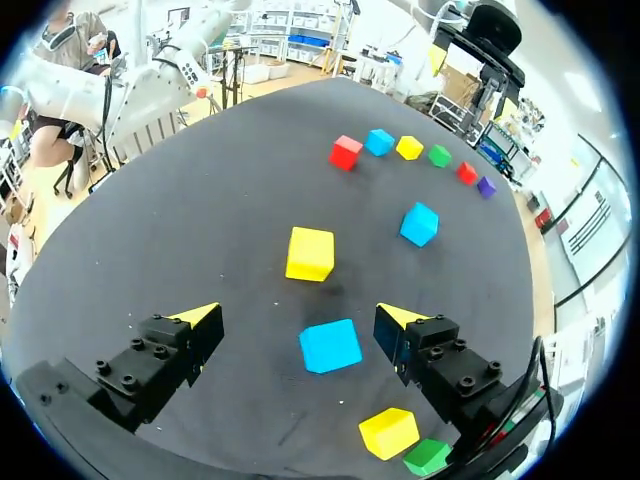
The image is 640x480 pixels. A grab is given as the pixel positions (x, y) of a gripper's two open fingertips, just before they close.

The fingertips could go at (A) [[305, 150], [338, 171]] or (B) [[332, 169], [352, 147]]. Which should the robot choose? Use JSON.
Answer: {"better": "B", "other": "misses"}

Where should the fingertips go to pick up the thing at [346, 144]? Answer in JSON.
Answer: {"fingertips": [[326, 149], [362, 167]]}

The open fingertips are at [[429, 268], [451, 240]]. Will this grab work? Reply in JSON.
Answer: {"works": false, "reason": "misses"}

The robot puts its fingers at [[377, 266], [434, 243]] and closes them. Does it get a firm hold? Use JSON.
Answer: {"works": false, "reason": "slips"}

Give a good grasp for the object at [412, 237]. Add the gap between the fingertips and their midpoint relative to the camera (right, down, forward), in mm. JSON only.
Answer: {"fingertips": [[396, 215], [433, 241]], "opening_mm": 53, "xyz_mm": [121, -4, 211]}

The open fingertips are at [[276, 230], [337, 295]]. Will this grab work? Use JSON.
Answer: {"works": true}

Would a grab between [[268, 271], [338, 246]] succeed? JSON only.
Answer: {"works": true}

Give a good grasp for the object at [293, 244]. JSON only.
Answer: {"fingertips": [[274, 257], [338, 264]]}

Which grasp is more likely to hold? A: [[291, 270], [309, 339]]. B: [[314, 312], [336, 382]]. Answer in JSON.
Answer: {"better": "B", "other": "finger_hits_object"}

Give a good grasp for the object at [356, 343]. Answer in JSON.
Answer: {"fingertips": [[284, 355], [359, 339]]}

